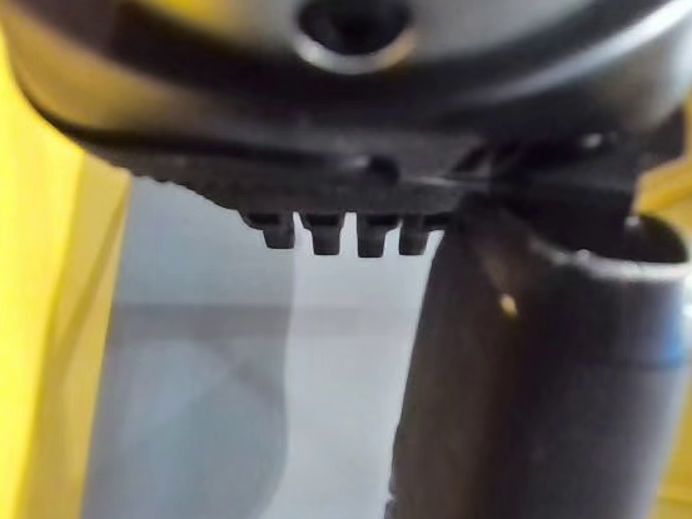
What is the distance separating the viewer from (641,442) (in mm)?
44

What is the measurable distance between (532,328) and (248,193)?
0.049 meters

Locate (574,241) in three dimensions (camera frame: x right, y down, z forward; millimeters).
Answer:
(29, -2, 46)

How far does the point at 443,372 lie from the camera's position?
0.063m

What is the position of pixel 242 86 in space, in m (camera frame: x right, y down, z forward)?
(-0.012, -0.020, 0.044)

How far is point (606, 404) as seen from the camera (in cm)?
4.4

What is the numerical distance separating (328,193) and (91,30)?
3.5 centimetres

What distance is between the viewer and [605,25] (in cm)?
3.9

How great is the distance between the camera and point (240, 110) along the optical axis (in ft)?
0.152

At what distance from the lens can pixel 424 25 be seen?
4.1cm

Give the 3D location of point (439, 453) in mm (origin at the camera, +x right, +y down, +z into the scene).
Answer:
(16, 34, 62)

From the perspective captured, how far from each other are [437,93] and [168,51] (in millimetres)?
30

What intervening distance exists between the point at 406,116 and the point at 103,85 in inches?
1.40

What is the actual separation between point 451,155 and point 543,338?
27 mm

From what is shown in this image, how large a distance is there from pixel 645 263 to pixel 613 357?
0.012 m

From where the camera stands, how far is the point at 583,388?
4.5 centimetres

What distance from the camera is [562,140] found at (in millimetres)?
48

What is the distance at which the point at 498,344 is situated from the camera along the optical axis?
5.0 centimetres
